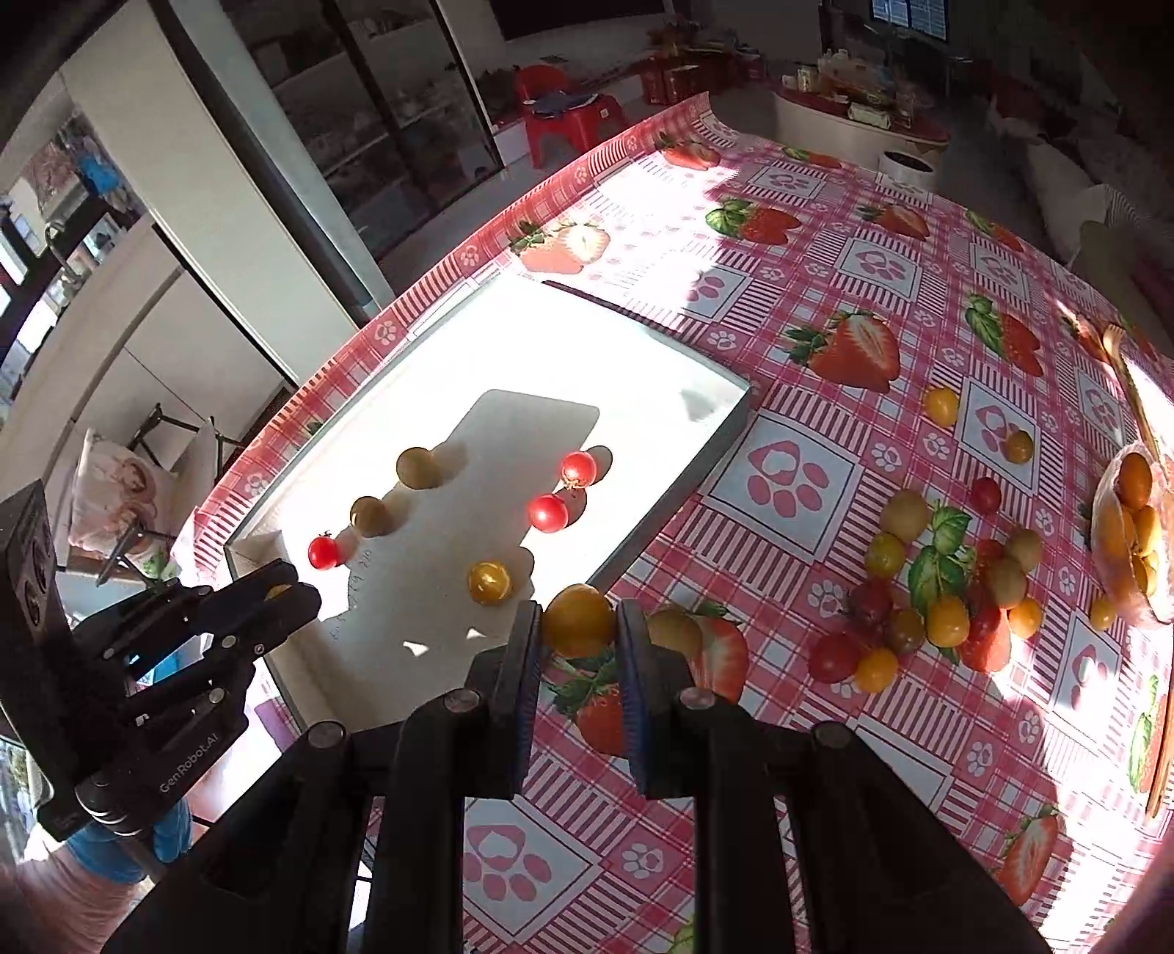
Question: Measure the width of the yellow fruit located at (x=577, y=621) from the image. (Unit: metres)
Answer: About 0.020 metres.

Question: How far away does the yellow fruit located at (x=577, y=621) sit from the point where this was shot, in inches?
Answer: 4.7 inches or so.

